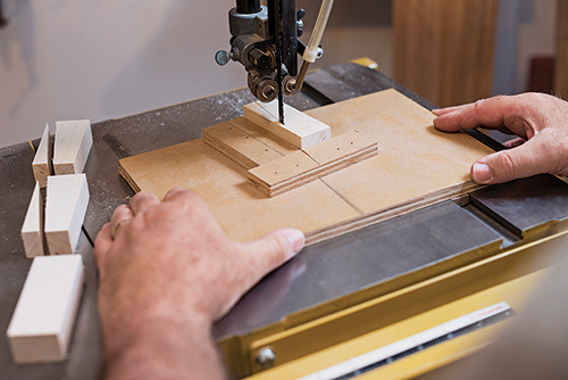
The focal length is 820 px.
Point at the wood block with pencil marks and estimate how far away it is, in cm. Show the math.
Pixel: (312, 163)
Opposite edges: (255, 183), (375, 141)
Apparent size = √((375 − 255)² + (183 − 141)²) = 127 px
Actual size ≈ 12.3 cm
Depth = focal length × actual size / apparent size = 820 × 12.3 / 127 = 79.4 cm
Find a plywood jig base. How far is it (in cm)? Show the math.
Pixel: (331, 196)
Opposite edges: (133, 186), (491, 151)
Apparent size = √((491 − 133)² + (186 − 151)²) = 360 px
Actual size ≈ 34.6 cm
Depth = focal length × actual size / apparent size = 820 × 34.6 / 360 = 78.8 cm
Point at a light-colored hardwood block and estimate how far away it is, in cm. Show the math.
Pixel: (47, 310)
Opposite edges: (28, 362), (65, 256)
Apparent size = √((65 − 28)² + (362 − 256)²) = 112 px
Actual size ≈ 8.8 cm
Depth = focal length × actual size / apparent size = 820 × 8.8 / 112 = 64.4 cm
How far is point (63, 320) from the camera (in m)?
0.64
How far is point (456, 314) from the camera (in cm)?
71.0
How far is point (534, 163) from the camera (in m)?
0.77
